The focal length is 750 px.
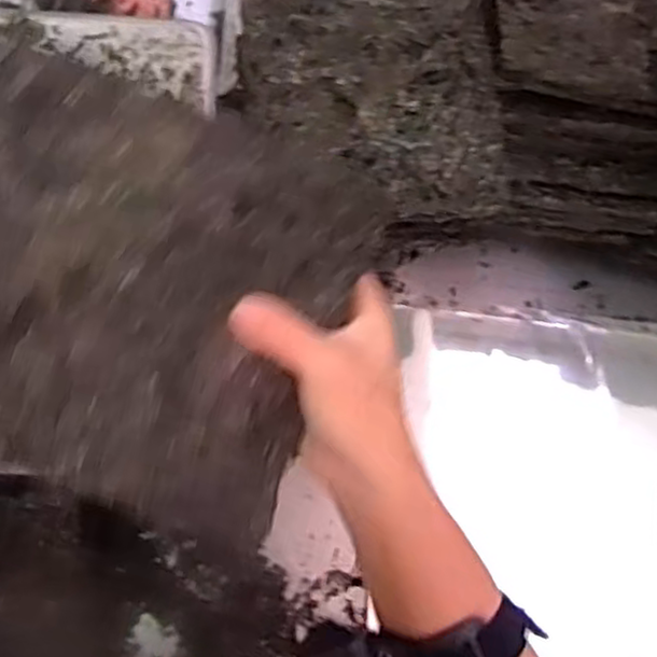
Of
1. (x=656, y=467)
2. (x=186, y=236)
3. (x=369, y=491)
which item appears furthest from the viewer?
(x=656, y=467)

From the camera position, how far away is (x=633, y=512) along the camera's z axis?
829 millimetres

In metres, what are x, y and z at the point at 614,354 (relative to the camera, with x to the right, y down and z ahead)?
(0.273, 0.021, 0.824)

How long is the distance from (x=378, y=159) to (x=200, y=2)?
340 millimetres

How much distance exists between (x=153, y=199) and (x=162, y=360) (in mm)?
73

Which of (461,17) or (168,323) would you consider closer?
(168,323)

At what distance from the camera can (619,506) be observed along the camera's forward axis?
2.737 feet

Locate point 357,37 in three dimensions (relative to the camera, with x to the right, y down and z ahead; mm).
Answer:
(17, -223, 565)

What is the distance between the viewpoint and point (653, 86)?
23.68 inches

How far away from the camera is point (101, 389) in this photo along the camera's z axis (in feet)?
1.053

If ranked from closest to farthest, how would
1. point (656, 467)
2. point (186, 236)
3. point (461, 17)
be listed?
point (186, 236) < point (461, 17) < point (656, 467)

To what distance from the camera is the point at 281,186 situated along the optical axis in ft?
1.098

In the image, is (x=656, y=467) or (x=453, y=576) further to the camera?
(x=656, y=467)

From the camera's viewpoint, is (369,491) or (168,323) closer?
(168,323)

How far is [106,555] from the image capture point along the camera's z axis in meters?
0.627

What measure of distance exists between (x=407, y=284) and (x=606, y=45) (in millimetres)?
304

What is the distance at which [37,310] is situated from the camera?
11.97 inches

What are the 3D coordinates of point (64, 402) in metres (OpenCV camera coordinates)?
(-0.118, 0.032, 0.315)

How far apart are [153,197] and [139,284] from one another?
39mm

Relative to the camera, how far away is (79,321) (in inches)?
12.31

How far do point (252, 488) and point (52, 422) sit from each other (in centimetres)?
10.1

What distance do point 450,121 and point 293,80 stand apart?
0.388 feet

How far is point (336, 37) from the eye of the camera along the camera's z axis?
565 millimetres
